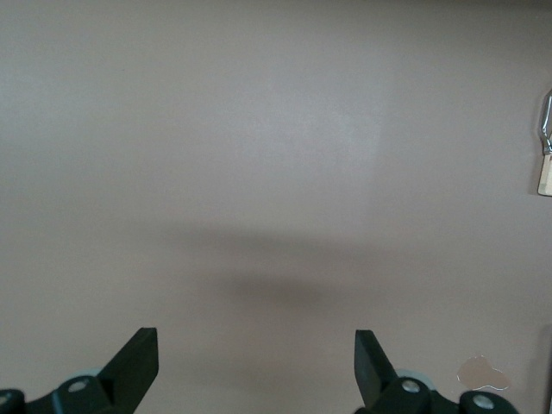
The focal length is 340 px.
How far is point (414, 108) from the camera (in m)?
0.498
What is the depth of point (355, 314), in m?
0.536
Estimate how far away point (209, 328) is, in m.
0.547
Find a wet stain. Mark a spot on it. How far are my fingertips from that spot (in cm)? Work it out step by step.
Where the fingertips would meet: at (257, 337), depth: about 16.4 cm
Wet stain: at (478, 374), depth: about 54.0 cm
Ahead = object depth - fingertip depth = 54.0 - 16.4 = 37.6 cm
Right of the fingertips: about 33.6 cm
Down from the fingertips: about 20.6 cm
Straight-line distance = sqrt(ahead^2 + right^2 + down^2) = sqrt(37.6^2 + 33.6^2 + 20.6^2) = 54.5 cm
